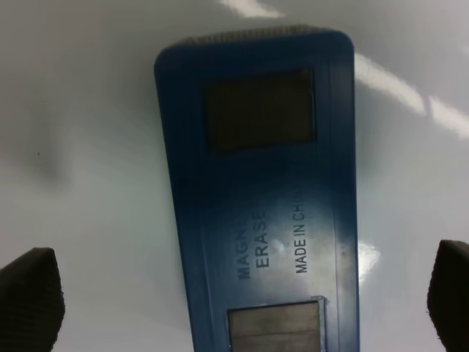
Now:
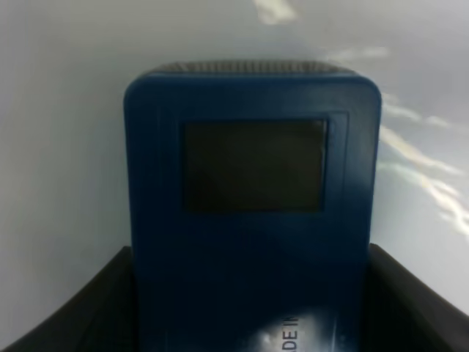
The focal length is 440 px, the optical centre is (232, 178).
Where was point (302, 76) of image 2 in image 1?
moved
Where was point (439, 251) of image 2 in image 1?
out of view
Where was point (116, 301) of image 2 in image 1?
out of view
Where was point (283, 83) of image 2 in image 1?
moved
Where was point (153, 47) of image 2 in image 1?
out of view
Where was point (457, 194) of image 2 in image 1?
out of view
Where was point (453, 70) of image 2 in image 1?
out of view
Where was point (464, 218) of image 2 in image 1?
out of view
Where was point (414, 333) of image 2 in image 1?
on the gripper
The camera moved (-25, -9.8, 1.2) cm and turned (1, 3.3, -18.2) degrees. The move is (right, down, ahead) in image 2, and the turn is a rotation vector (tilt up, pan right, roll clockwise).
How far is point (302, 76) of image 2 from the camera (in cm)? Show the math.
Match in image 1: it moved, so can't triangulate
Depth: about 10.1 cm
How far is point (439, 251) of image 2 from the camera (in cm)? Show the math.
Match in image 1: out of view, so can't triangulate
Depth: about 13.8 cm
